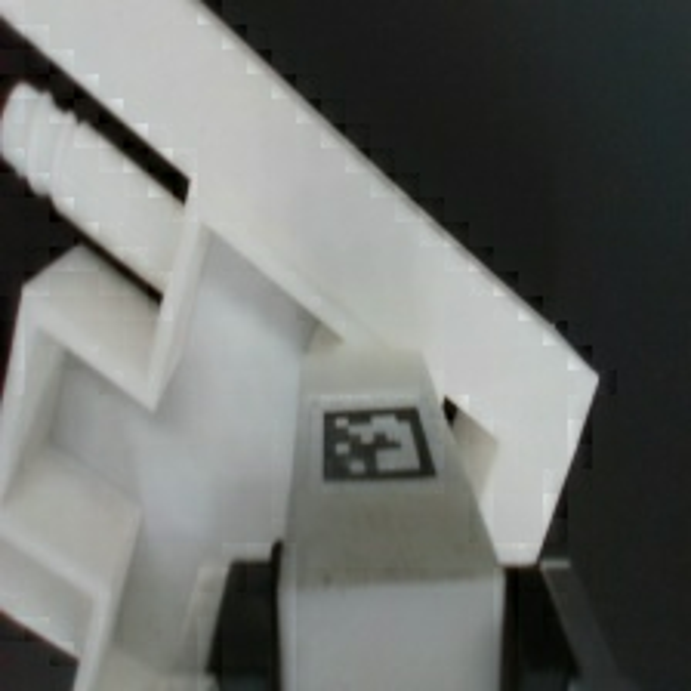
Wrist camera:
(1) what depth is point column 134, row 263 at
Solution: 0.133 meters
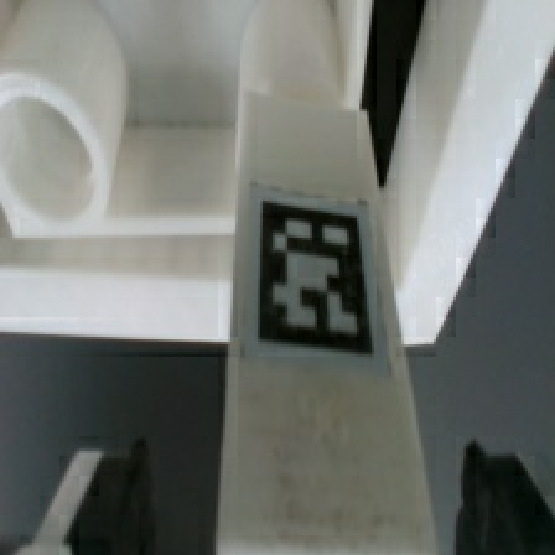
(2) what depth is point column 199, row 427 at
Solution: 0.233 meters
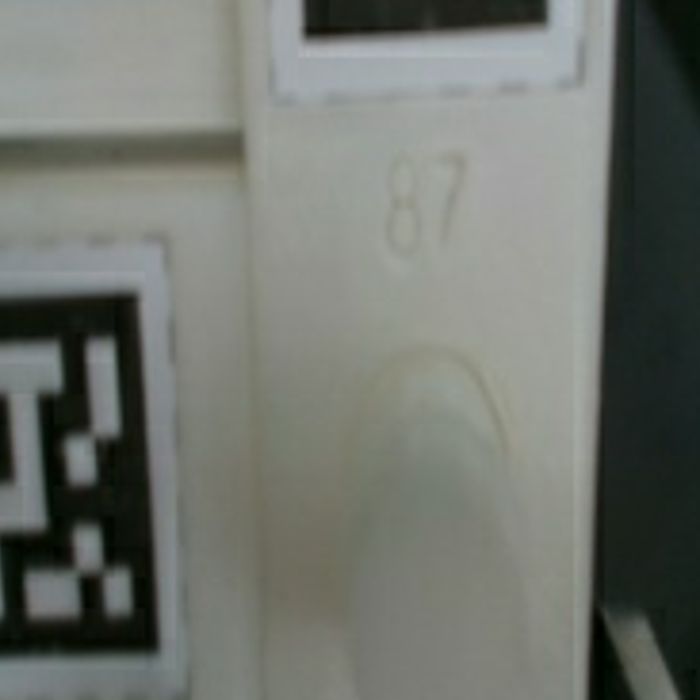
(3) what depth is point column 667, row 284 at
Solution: 0.150 meters
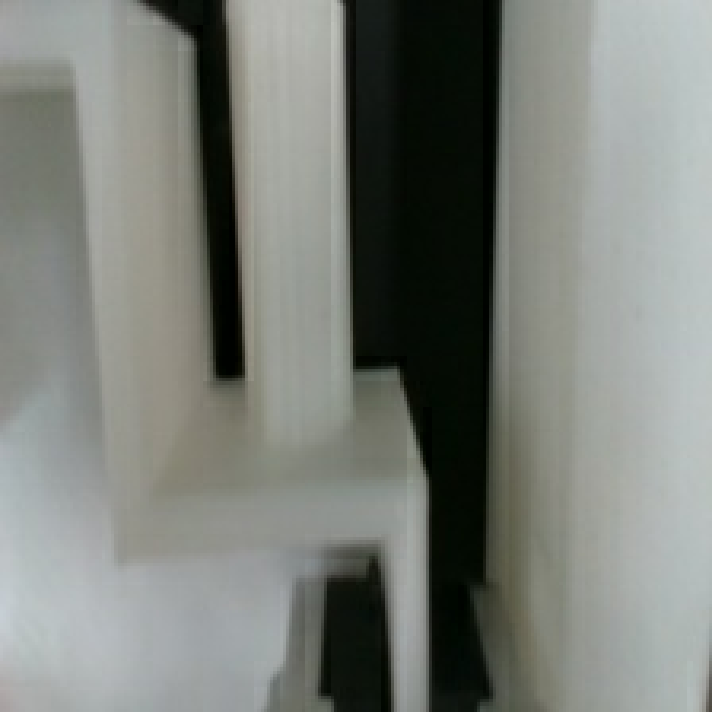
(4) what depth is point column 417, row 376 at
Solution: 0.084 meters
